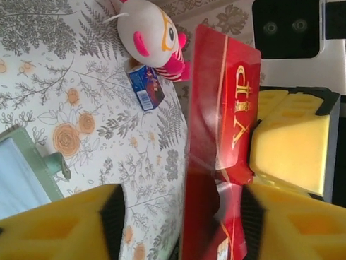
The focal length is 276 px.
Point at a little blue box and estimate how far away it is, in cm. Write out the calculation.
Location: (147, 86)
Opposite edges: (139, 68), (155, 109)
Apparent span = √((155 - 139)² + (109 - 68)²) = 44 px
True span ≈ 7.5 cm
Depth = focal length · true span / apparent span = 276 · 7.5 / 44 = 47.0 cm
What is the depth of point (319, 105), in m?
0.128
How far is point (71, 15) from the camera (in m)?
0.374
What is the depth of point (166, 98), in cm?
58.3
